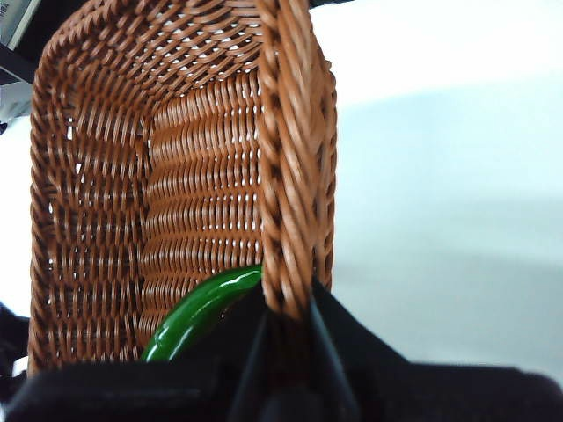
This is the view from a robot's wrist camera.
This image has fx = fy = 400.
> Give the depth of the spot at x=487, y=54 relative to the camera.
Approximately 13 inches.
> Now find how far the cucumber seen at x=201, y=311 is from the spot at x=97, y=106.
Approximately 6 inches.
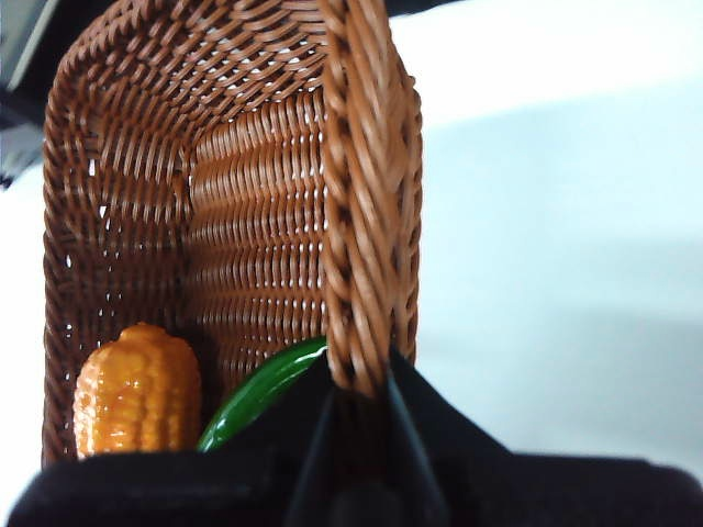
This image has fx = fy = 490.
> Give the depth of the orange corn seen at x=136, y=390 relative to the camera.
Approximately 8 inches.
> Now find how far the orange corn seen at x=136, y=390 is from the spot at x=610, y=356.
Approximately 9 inches.
